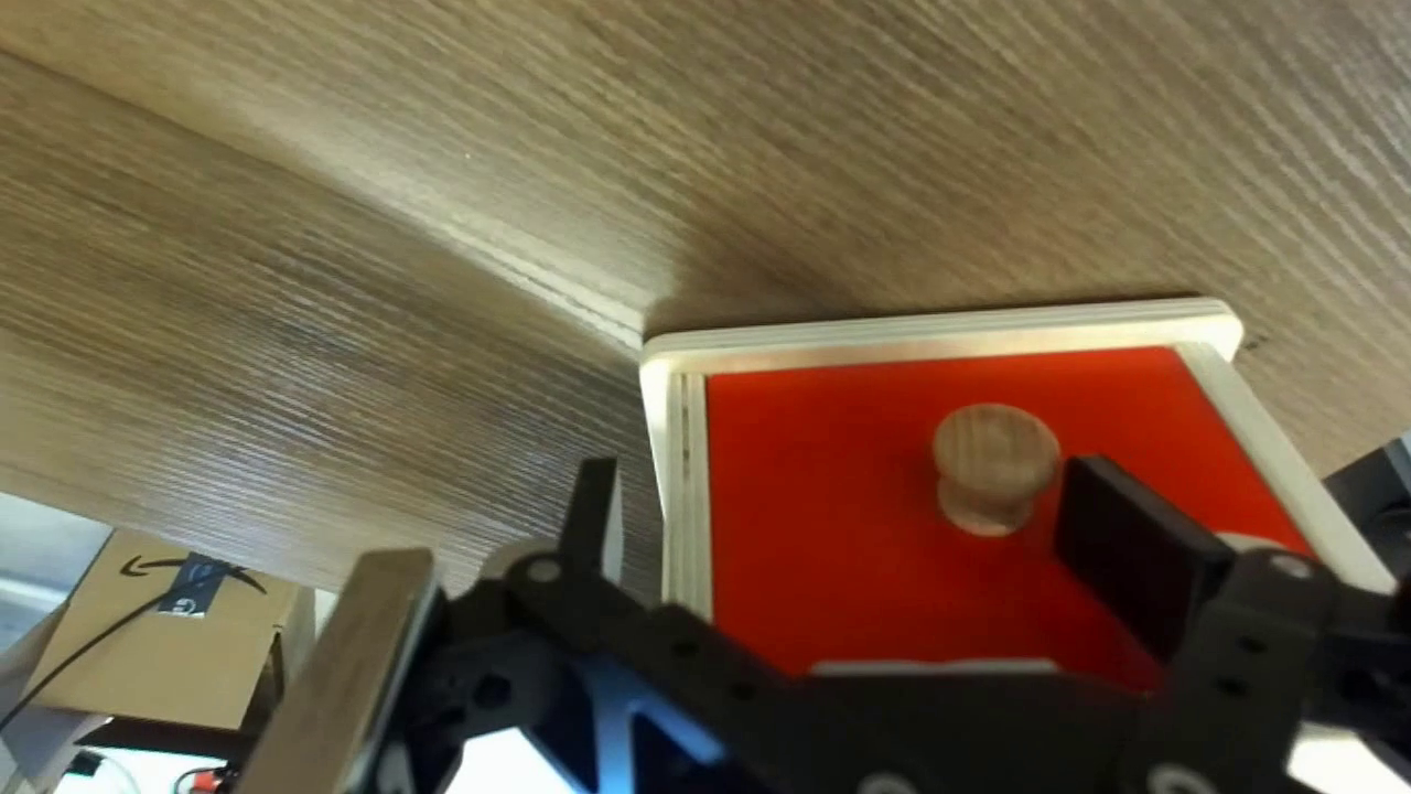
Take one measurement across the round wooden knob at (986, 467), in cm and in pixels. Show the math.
Actual span ≈ 2.8 cm
Endpoints: (951, 523), (1023, 410)
Span in the image = sqrt((1023 - 951)^2 + (523 - 410)^2) = 134 px
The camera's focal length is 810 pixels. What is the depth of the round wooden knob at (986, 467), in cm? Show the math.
Depth = focal length * actual span / span in the image = 810 * 2.8 / 134 = 16.9 cm
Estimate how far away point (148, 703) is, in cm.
107.0
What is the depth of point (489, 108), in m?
0.175
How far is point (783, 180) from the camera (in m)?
0.185
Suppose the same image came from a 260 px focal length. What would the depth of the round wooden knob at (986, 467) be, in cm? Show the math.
Depth = focal length * actual span / span in the image = 260 * 2.8 / 134 = 5.4 cm
